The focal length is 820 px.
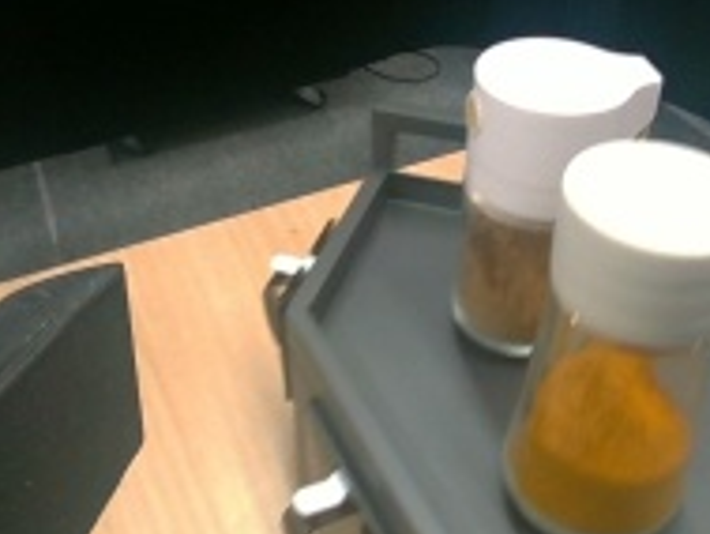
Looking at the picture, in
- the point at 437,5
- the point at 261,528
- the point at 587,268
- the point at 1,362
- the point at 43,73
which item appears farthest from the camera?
the point at 437,5

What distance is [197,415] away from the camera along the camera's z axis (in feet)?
1.71

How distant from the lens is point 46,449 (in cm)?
8.0

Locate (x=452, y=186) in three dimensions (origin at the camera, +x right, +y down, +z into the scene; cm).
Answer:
(5.6, -4.6, 46.1)

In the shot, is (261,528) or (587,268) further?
(261,528)

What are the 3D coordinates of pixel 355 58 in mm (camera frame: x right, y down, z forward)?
(4, -520, 2032)

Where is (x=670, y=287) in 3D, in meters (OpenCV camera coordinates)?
(0.088, 0.006, 0.220)

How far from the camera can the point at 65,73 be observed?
1.71 m

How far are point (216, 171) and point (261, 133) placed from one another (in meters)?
0.18

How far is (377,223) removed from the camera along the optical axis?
1.483 ft

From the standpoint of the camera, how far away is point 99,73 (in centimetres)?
174.2

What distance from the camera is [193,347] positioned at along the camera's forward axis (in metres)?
0.57

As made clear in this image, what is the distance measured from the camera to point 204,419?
51.6cm

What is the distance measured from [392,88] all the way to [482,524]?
1873 millimetres

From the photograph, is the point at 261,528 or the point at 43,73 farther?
the point at 43,73

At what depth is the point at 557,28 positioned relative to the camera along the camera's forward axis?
1946 mm

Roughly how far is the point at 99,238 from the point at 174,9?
1.674 feet

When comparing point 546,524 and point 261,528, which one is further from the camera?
point 261,528

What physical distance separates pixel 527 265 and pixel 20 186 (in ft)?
5.38

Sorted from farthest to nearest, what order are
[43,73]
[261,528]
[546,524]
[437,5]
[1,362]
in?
[437,5]
[43,73]
[261,528]
[546,524]
[1,362]

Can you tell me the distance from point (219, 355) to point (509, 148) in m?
0.31

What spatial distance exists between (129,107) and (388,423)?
5.292 ft

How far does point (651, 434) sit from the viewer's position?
0.25 meters
